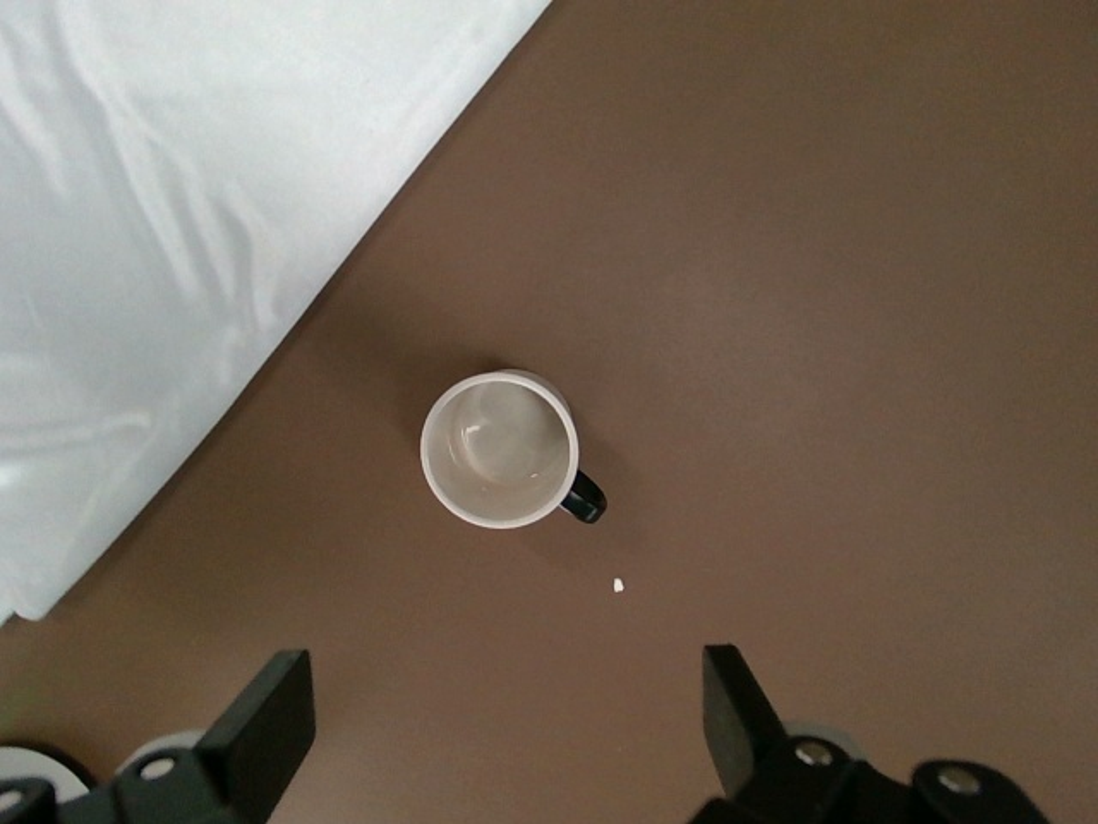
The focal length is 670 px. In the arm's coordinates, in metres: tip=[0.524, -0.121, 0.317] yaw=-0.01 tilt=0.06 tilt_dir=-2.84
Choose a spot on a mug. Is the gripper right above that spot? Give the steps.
Mug: pixel (501, 442)
Going straight down, the gripper lands at: (557, 438)
Gap right in the picture ≈ -0.041 m
Gap up in the picture ≈ -0.002 m
Picture right, in the arm's axes = (cos(yaw), sin(yaw)) = (cos(-0.01), sin(-0.01)) = (1.000, -0.010)
Picture up, in the arm's axes = (-sin(yaw), cos(yaw)) = (0.010, 1.000)
Move = gap right × picture right + gap up × picture up = -0.041 × (1.000, -0.010) + (-0.002) × (0.010, 1.000) = (-0.041, -0.002) m
Target = tip + move = (0.524, -0.121) + (-0.041, -0.002) = (0.483, -0.123) m
Length of the move = √((-0.041)² + (-0.002)²) = 0.041 m
Lined up (within 0.02 m)? 0.041 ≥ 0.02, so no
